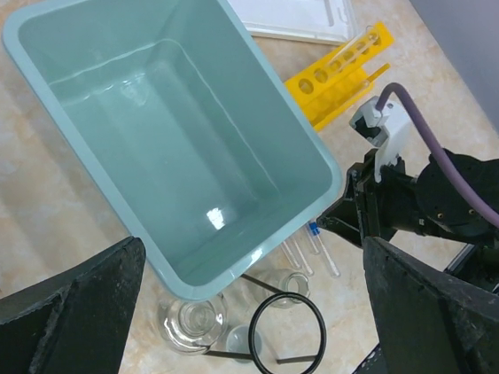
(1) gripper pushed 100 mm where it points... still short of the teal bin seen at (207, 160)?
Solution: yes
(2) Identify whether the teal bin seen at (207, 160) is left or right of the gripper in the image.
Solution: left
